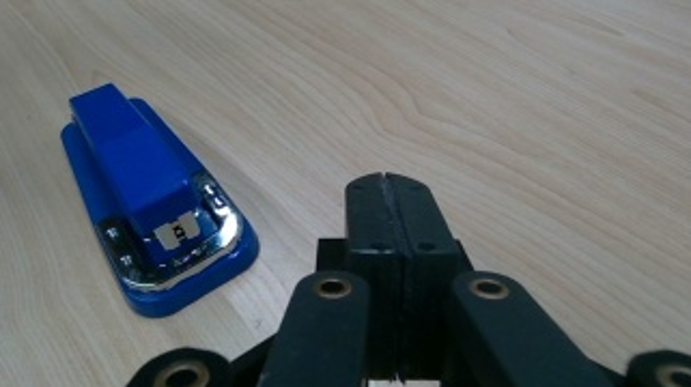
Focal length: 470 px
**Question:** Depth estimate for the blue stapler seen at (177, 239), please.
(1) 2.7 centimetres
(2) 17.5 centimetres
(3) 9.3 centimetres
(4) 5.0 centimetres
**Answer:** 2

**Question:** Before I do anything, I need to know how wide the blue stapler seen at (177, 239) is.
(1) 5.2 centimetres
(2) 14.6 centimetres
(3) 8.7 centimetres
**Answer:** 1

